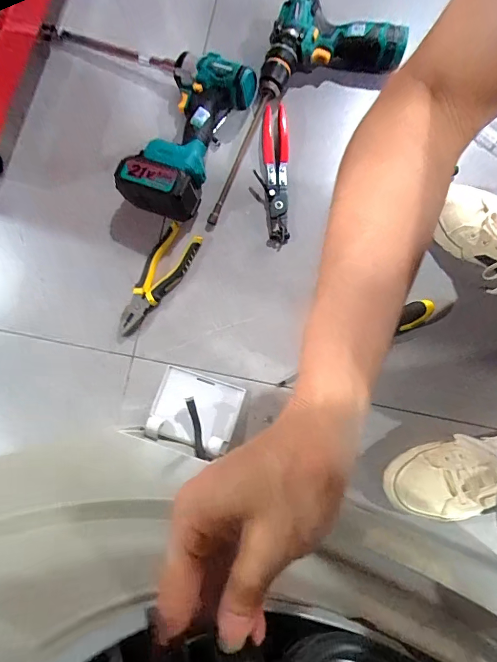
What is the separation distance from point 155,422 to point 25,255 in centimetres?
30.4

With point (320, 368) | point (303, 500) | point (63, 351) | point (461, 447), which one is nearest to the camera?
point (303, 500)

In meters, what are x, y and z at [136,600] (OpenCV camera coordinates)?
(-0.057, 0.138, 0.198)

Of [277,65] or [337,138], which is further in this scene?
[337,138]

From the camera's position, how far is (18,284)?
57.1 cm

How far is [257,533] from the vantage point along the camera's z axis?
0.569ft

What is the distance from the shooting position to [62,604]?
175mm

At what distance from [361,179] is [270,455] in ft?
0.576

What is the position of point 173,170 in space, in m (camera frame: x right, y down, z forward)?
(-0.096, -0.205, 0.493)

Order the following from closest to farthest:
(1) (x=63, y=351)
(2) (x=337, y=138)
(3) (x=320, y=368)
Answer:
(3) (x=320, y=368) < (1) (x=63, y=351) < (2) (x=337, y=138)

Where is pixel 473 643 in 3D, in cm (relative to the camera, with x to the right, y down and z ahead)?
(16.9, 23.4, 28.9)

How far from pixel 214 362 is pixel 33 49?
506mm

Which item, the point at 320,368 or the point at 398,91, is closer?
the point at 320,368

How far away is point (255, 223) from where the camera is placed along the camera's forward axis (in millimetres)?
585

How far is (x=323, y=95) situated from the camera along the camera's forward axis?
1.859ft

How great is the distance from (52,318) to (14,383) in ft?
0.344

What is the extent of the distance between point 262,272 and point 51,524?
433 mm

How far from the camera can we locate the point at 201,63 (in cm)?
47.2

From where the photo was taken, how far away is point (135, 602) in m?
0.195

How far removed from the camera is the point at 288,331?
1.867 ft

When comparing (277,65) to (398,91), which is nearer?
(398,91)

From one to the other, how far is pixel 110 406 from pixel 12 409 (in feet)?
0.430

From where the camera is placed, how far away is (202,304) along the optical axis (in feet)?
1.868
